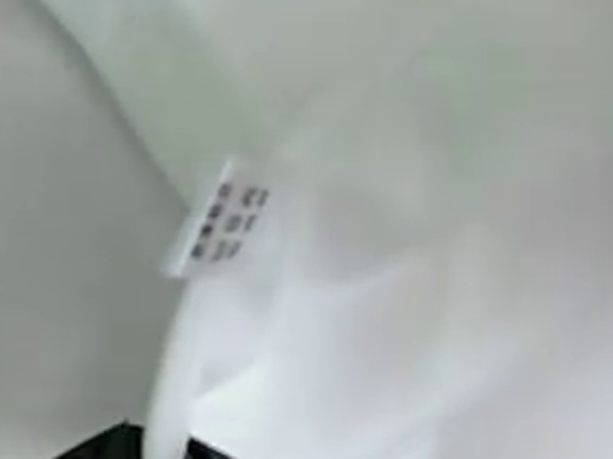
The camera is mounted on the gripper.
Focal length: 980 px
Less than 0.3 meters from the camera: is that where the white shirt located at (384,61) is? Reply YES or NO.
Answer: YES
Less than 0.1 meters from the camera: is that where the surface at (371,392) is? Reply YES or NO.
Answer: NO
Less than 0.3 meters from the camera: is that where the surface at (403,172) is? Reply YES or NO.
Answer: YES
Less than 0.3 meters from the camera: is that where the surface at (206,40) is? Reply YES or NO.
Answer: YES
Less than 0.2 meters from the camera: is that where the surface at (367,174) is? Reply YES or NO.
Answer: YES
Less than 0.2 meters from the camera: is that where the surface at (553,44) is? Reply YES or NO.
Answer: YES
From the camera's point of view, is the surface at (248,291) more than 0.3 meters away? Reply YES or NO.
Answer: NO
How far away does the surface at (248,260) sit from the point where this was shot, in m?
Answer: It's about 0.148 meters away.
